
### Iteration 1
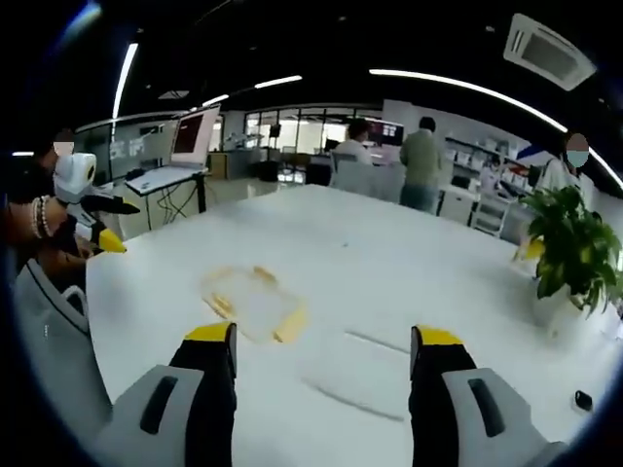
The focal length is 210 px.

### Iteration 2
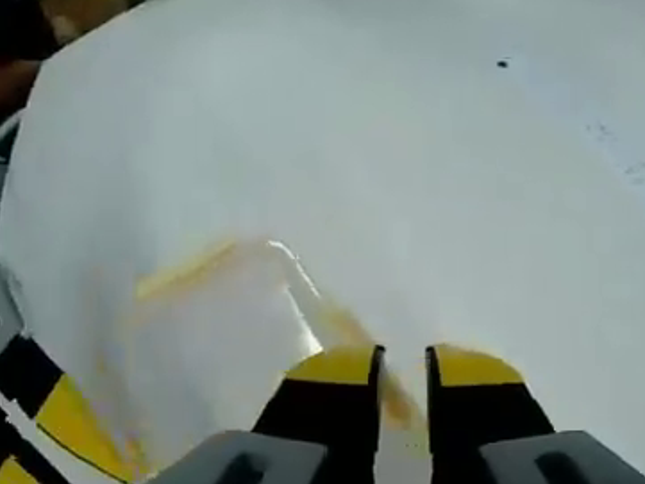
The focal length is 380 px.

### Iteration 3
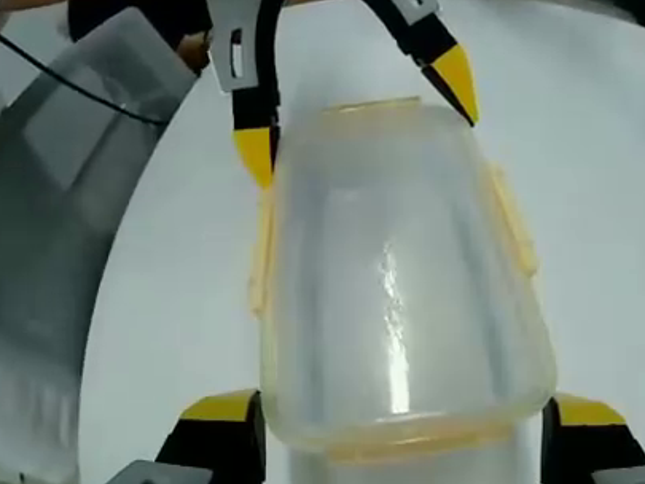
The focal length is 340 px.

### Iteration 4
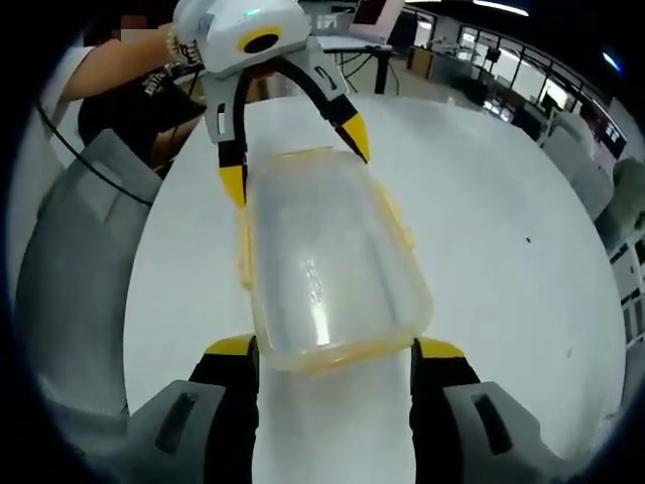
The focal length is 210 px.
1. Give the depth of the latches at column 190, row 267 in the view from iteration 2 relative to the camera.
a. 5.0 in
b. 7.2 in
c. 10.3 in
c
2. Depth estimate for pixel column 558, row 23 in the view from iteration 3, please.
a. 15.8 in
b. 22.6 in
a
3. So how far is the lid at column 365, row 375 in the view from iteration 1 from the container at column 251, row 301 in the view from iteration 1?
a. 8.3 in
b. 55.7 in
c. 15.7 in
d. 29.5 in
a
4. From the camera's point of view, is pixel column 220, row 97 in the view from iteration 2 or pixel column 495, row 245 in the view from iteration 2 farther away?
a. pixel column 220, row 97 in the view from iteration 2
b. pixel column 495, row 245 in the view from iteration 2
a
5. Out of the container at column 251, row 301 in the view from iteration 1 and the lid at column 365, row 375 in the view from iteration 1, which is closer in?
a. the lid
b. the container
a
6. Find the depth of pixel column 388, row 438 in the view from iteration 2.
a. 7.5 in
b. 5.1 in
a
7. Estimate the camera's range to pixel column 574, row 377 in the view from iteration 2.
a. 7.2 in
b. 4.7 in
a
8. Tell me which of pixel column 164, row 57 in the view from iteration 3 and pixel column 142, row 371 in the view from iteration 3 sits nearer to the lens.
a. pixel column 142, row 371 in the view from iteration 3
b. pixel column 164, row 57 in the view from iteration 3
a
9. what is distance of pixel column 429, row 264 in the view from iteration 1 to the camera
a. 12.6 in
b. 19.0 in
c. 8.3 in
b
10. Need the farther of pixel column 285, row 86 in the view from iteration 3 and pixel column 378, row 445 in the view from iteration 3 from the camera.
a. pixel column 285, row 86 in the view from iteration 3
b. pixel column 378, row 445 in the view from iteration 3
a
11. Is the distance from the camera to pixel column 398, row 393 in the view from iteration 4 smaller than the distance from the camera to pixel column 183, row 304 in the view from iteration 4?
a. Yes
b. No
a
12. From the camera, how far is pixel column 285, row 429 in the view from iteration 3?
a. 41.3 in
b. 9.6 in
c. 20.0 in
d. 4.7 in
d
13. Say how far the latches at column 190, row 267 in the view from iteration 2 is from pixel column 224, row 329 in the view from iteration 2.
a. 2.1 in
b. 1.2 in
a
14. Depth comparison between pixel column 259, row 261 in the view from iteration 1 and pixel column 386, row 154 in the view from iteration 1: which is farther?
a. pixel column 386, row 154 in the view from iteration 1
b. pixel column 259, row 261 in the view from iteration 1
a
